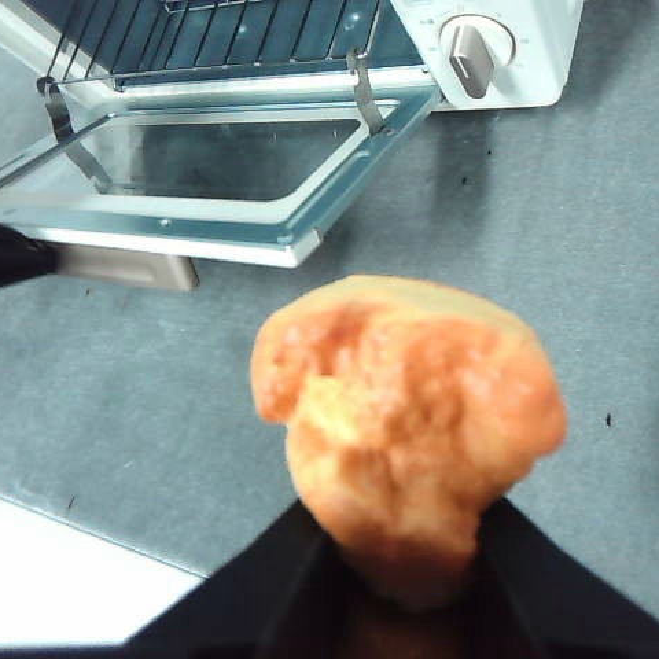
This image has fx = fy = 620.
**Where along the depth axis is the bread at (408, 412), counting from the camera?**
That's 84 mm.

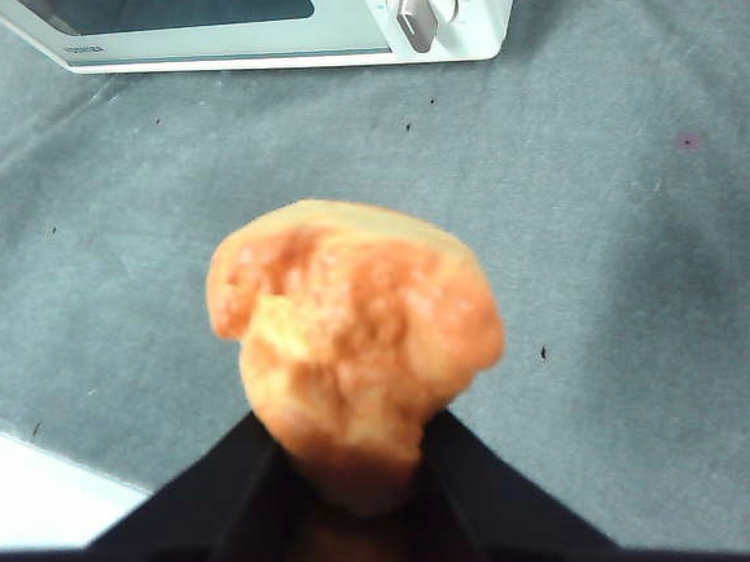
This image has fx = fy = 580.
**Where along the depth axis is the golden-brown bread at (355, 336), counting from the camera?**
That's 83 mm.

